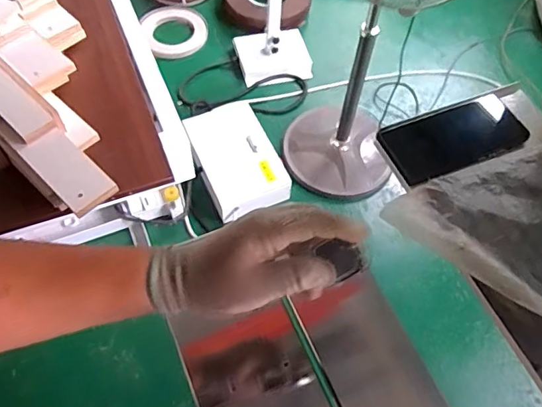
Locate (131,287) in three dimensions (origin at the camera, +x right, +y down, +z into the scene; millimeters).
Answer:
(-111, 67, 395)

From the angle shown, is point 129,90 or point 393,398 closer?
point 393,398

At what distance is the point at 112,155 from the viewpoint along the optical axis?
0.928 meters

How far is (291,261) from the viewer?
378 millimetres

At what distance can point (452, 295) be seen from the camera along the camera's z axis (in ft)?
5.189

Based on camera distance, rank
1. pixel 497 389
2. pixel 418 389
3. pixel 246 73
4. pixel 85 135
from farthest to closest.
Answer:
pixel 246 73, pixel 497 389, pixel 85 135, pixel 418 389

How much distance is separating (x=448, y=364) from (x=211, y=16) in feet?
5.530

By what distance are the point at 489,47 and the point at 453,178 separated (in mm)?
1977

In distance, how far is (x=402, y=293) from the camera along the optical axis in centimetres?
163.6

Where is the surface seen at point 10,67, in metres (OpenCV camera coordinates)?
(-0.475, -0.249, 0.903)

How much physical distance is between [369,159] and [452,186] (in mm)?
1461

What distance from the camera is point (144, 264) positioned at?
1.303 feet

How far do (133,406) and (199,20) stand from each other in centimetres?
153.1

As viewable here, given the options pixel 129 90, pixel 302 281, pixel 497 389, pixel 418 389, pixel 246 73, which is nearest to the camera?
pixel 302 281

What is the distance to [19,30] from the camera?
93.2cm

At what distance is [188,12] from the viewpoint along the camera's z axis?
2096 mm

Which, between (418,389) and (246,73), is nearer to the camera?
(418,389)

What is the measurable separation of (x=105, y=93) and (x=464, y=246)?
82.3 cm

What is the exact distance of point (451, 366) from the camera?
150.5 centimetres

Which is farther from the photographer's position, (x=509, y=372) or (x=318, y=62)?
(x=318, y=62)

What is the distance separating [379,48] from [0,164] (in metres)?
1.600

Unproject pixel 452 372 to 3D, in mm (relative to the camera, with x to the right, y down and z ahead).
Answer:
(567, 526, 1496)

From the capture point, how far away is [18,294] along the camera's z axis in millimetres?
377
